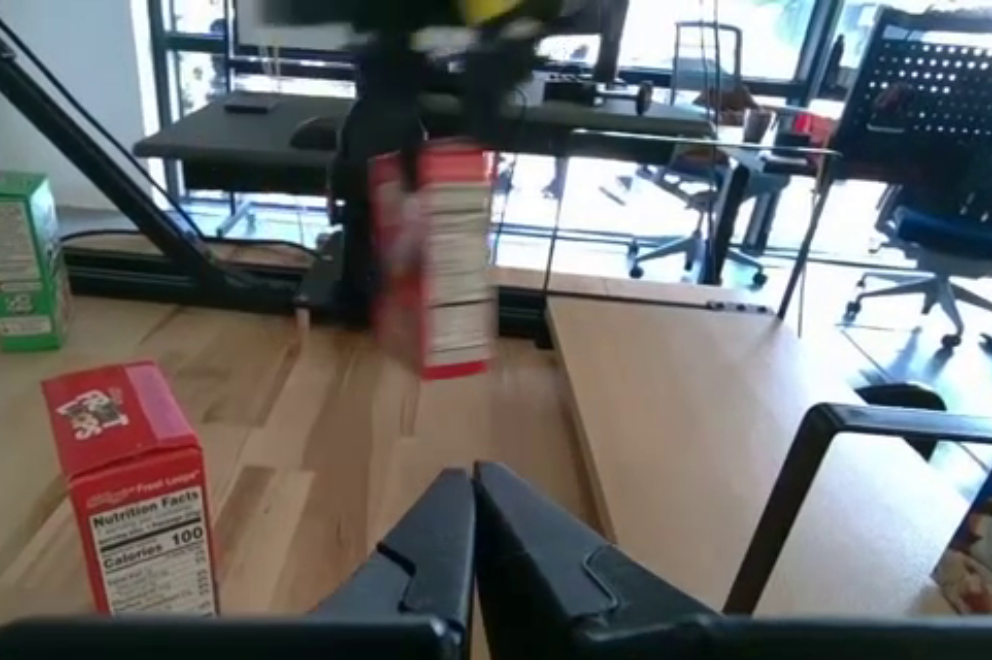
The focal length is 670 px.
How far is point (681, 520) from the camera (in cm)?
32.3
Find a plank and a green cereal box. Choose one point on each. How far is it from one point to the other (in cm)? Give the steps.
Plank: at (696, 382), depth ≈ 45.5 cm
Green cereal box: at (9, 203), depth ≈ 46.2 cm
Difference across the image ≈ 49.0 cm
Depth difference = 46.2 - 45.5 = 0.7 cm
Distance = √(difference across the image² + depth difference²) = √(49.0² + 0.7²) = 49.0 cm
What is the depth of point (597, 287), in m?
0.669
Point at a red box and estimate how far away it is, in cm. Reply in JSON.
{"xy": [126, 442], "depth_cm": 22.1}
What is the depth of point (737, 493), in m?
0.346
